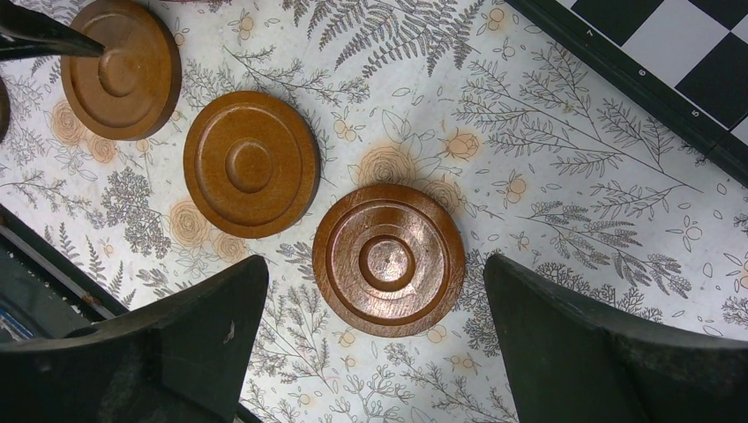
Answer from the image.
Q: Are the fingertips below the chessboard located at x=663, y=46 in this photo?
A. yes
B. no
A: A. yes
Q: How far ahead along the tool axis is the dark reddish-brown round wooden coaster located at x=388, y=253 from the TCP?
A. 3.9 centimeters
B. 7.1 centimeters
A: B. 7.1 centimeters
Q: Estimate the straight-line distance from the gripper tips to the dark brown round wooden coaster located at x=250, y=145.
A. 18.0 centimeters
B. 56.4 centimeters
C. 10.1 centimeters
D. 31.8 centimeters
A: A. 18.0 centimeters
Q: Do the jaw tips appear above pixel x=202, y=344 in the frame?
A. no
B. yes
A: B. yes
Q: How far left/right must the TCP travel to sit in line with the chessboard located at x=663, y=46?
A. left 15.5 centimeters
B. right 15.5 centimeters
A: B. right 15.5 centimeters
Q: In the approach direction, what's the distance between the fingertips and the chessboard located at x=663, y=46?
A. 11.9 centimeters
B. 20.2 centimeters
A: A. 11.9 centimeters
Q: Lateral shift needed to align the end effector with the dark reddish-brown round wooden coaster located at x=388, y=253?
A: Right 0.8 centimeters.
